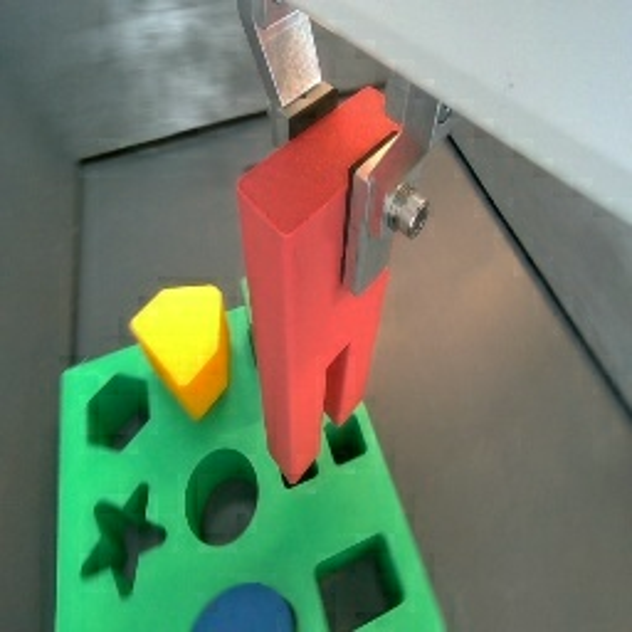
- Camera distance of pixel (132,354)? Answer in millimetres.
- roughly 328 millimetres
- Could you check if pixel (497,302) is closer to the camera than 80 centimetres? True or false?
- true
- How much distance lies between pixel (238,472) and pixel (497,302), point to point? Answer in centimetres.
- roughly 30.0 centimetres
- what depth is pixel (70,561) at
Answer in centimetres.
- roughly 25.6 centimetres
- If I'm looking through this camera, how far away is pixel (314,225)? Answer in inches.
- roughly 4.6 inches
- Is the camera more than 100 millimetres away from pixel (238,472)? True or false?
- true
